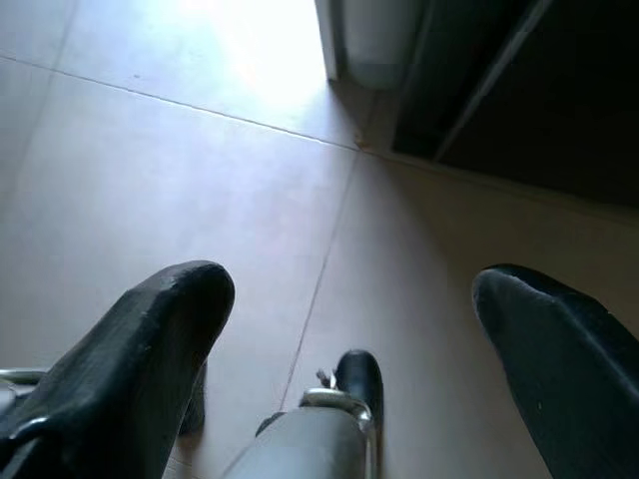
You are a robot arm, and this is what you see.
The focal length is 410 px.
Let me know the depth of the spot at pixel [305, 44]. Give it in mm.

685 millimetres

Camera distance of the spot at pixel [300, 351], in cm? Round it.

64 centimetres

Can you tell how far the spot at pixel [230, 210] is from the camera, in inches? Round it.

27 inches

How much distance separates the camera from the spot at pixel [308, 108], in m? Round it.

0.68 metres

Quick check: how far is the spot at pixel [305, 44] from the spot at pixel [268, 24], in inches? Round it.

3 inches

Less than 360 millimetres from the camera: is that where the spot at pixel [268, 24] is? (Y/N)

N

